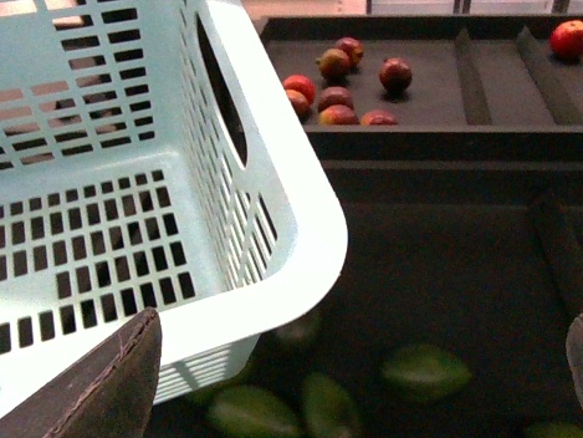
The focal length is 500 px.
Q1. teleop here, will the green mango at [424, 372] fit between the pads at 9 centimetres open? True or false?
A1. True

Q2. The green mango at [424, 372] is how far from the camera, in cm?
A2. 49.4

